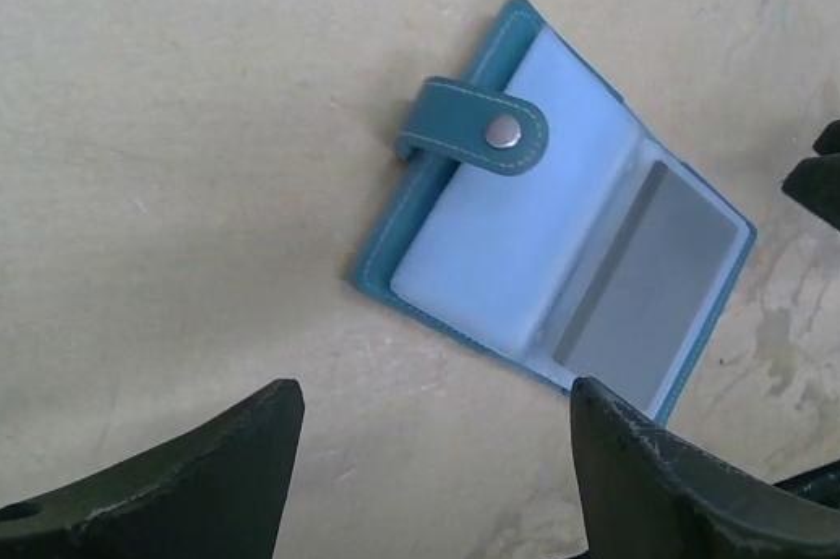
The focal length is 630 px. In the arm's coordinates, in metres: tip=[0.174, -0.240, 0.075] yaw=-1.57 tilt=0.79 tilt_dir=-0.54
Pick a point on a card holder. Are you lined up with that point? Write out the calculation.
Card holder: at (545, 235)
Spot straight below the gripper: (351, 332)
Error right in the picture ~ 0.066 m
Error up in the picture ~ 0.030 m
Picture right, in the arm's axes = (cos(yaw), sin(yaw)) = (cos(-1.57), sin(-1.57)) = (0.001, -1.000)
Picture up, in the arm's axes = (-sin(yaw), cos(yaw)) = (1.000, 0.001)
Move = error right * picture right + error up * picture up = 0.066 * (0.001, -1.000) + 0.030 * (1.000, 0.001) = (0.030, -0.066) m
Goal = tip + move = (0.174, -0.240) + (0.030, -0.066) = (0.204, -0.306) m
Distance to move = sqrt(0.030**2 + (-0.066)**2) = 0.072 m
Lined up (within 0.02 m)? 0.072 >= 0.02, so no
